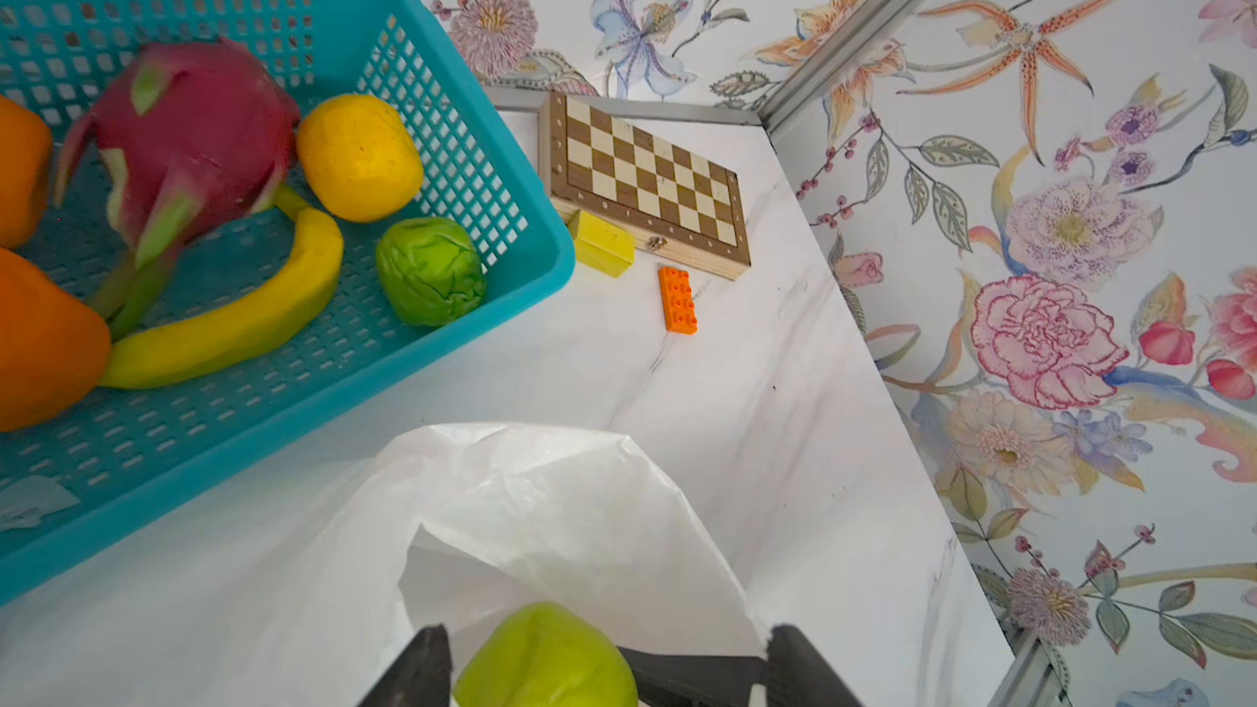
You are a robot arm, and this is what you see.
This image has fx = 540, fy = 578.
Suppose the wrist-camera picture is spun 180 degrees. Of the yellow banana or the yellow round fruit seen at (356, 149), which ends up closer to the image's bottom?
the yellow round fruit
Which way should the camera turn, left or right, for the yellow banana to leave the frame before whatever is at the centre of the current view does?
right
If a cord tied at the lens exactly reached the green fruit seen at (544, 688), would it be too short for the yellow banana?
yes
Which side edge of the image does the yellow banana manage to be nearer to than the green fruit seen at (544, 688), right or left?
left
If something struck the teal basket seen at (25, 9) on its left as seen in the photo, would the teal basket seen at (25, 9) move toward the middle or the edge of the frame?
the middle
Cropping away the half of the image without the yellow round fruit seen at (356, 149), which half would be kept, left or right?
left
